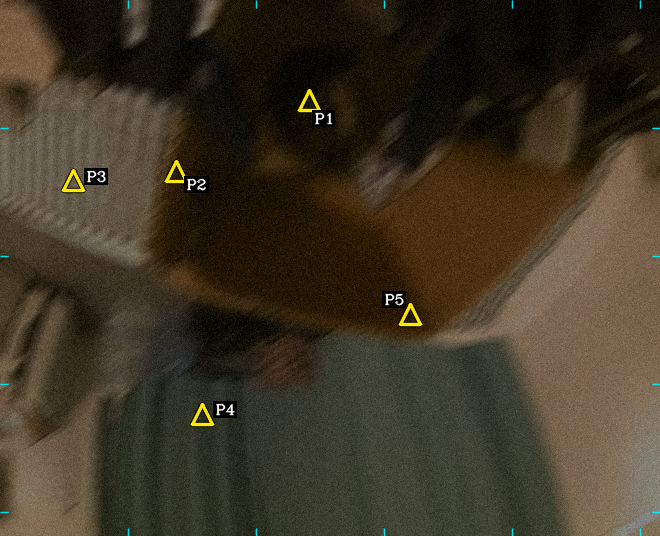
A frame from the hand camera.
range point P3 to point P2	0.209 m
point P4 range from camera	1.573 m
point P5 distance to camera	0.245 m
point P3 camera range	0.217 m
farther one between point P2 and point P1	Point P1
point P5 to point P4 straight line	1.762 m
